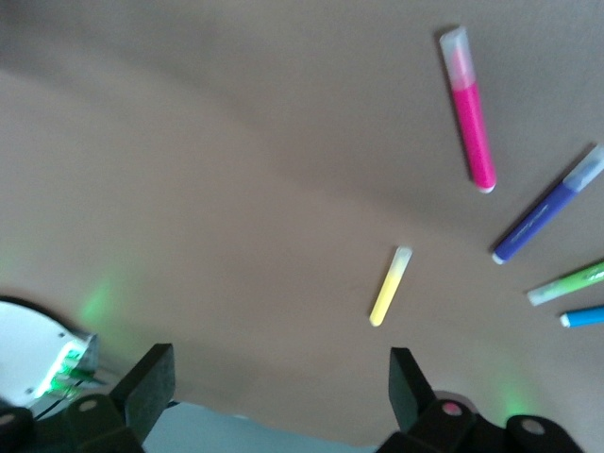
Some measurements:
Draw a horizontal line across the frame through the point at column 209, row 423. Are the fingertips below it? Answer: no
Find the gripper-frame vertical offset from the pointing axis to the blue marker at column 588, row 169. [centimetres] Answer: up: 10 cm
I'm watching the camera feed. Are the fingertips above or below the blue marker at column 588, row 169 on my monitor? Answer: below
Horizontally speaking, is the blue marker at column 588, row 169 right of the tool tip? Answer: yes
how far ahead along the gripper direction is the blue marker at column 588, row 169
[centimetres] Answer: 13 cm
